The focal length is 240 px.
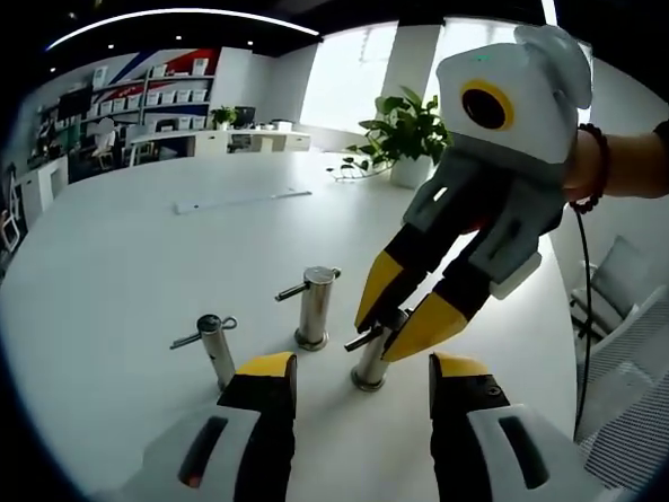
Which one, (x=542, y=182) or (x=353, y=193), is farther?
(x=353, y=193)

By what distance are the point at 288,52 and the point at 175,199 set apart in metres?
5.567

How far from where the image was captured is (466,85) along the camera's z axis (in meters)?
0.073

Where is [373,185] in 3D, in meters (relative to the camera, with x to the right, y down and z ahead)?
(0.117, -0.198, 0.696)

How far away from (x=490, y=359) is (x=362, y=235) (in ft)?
0.840

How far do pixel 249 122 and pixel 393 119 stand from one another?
10.807 ft

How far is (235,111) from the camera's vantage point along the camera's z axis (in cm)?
277.7

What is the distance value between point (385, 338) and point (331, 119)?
13.191 feet

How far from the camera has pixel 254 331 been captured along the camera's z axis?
0.585 ft

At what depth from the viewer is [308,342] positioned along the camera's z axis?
0.172 metres

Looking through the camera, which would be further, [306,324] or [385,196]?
[385,196]

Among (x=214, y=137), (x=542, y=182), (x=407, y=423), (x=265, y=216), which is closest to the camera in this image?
(x=542, y=182)

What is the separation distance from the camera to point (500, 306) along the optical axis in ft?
0.832

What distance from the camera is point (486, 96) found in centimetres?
6.8

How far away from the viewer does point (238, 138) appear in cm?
357.4

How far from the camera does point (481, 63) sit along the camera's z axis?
0.061 meters

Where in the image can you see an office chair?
[649, 349]

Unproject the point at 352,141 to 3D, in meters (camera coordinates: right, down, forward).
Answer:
(0.241, -1.613, 3.262)
